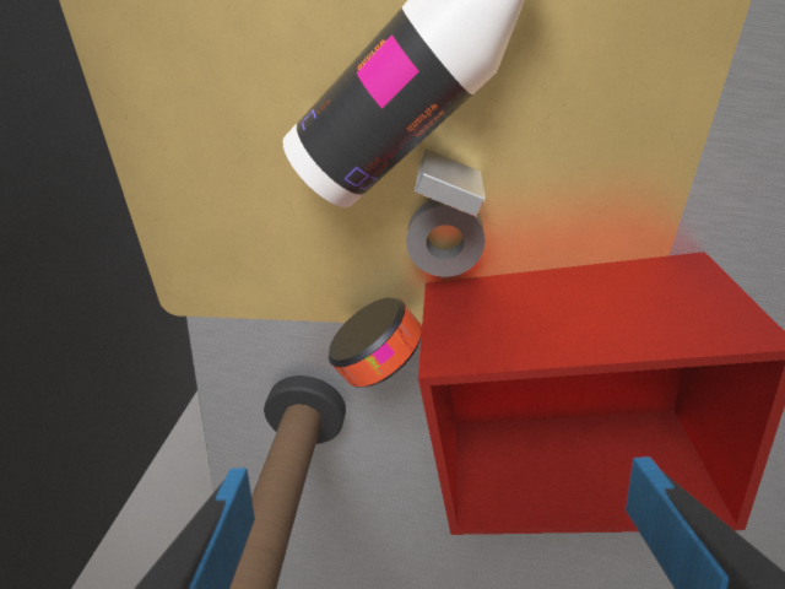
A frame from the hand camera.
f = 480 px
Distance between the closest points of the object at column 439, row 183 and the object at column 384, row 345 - 4 in
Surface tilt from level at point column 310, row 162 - 17°
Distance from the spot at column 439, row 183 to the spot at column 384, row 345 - 5 in
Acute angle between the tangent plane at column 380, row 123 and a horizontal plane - 7°
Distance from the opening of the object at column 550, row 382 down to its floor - 5 in
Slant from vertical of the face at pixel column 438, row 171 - 0°
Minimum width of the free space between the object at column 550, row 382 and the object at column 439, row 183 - 3 in
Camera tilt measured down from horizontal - 58°
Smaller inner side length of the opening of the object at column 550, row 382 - 7 in
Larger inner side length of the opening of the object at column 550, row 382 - 9 in
